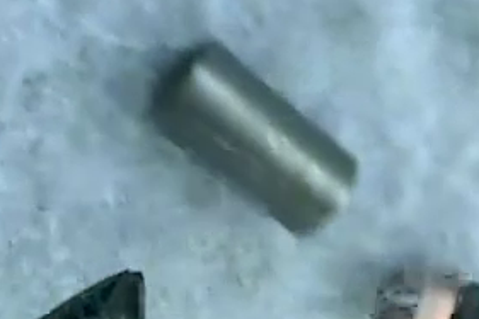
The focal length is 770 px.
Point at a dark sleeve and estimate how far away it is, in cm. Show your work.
Position in the image: (254, 139)
Endpoints: (164, 65), (337, 212)
Span in the image = sqrt((337 - 164)**2 + (212 - 65)**2) = 227 px
Real span ~ 4.0 cm
Depth = focal length * real span / span in the image = 770 * 4.0 / 227 = 13.6 cm
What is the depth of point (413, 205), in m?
0.15
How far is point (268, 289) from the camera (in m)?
0.15
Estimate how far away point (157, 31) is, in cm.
13.6
